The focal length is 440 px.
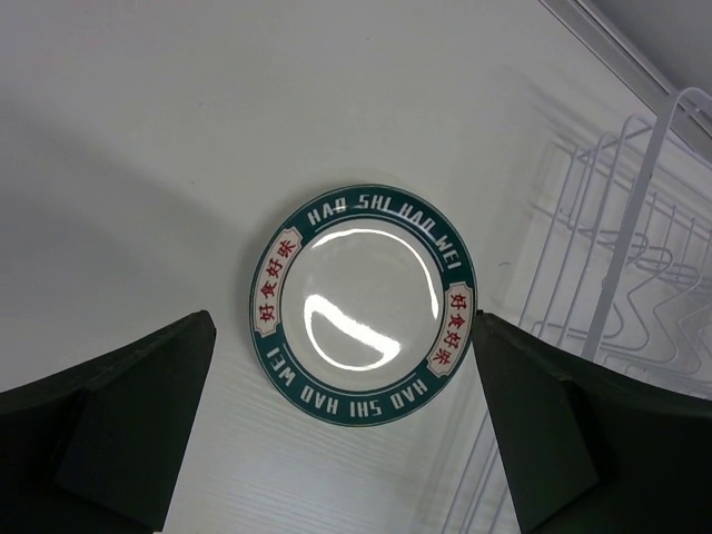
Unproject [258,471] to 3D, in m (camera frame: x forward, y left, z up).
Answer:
(0.313, 0.073, -0.147)

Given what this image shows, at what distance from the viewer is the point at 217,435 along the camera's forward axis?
302mm

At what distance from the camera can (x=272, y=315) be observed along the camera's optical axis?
308mm

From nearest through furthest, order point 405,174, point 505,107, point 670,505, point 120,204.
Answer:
point 670,505, point 120,204, point 405,174, point 505,107

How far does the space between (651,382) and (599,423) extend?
1.549 ft

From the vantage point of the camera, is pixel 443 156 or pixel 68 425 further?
pixel 443 156

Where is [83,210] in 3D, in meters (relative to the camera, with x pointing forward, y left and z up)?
(0.272, 0.174, 0.036)

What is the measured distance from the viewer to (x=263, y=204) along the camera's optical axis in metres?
0.31

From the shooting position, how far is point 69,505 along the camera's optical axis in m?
0.08

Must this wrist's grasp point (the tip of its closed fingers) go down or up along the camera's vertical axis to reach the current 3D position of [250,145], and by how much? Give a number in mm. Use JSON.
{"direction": "up", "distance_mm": 104}

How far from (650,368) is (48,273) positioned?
532 millimetres

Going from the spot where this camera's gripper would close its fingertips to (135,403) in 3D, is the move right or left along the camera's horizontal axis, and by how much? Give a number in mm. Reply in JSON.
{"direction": "left", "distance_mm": 45}

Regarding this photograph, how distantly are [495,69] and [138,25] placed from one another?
0.28m

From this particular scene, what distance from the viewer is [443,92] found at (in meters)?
0.35

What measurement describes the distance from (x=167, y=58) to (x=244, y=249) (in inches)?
5.32

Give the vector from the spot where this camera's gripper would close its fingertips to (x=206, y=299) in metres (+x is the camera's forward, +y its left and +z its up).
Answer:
(0.148, 0.098, -0.003)

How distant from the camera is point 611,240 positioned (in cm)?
42.2

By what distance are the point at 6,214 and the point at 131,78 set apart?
113 mm

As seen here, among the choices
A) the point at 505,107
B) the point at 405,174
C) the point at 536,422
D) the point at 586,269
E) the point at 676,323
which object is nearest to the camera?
the point at 536,422

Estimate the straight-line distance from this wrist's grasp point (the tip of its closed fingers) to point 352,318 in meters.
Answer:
0.18

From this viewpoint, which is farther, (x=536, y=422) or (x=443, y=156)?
(x=443, y=156)

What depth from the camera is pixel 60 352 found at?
0.27 meters

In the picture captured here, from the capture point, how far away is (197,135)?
29.2 centimetres

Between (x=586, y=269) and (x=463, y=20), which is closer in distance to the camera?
(x=463, y=20)

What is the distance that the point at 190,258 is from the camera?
0.963 ft

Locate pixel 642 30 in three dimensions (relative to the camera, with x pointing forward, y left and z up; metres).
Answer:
(0.422, -0.276, 0.232)

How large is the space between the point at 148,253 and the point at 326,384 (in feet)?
0.51
